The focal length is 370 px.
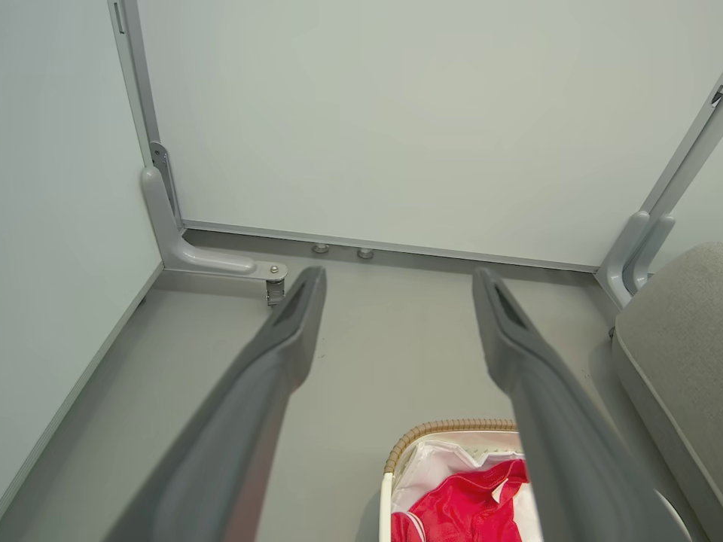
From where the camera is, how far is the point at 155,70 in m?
0.58

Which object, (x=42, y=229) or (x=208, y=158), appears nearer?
(x=42, y=229)

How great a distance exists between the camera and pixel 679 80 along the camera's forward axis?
1.842 feet

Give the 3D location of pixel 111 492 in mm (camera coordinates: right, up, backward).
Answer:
(-307, -274, -462)

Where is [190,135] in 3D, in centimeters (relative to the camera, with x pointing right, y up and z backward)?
(-29.6, 23.6, -64.6)

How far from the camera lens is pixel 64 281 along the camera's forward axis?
0.43 m

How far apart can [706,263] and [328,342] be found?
598 mm

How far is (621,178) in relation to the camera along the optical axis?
67.9 cm

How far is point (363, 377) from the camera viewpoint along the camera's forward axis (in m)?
0.62

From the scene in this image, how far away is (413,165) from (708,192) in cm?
62.9

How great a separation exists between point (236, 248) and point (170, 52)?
1.298 ft

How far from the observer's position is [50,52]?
35.1cm

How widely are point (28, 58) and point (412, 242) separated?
0.63m

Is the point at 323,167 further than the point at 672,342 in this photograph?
Yes

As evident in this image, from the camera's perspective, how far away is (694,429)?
441mm

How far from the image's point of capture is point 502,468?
433 millimetres

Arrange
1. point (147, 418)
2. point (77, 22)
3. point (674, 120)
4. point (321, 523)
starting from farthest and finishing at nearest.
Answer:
point (674, 120) > point (147, 418) > point (321, 523) > point (77, 22)

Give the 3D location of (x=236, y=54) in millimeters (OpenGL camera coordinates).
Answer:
(-193, 336, -562)

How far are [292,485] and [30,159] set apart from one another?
46.9 centimetres

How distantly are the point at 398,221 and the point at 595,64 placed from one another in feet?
1.43

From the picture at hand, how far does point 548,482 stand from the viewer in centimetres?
5.9

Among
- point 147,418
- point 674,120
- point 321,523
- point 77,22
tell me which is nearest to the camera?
point 77,22
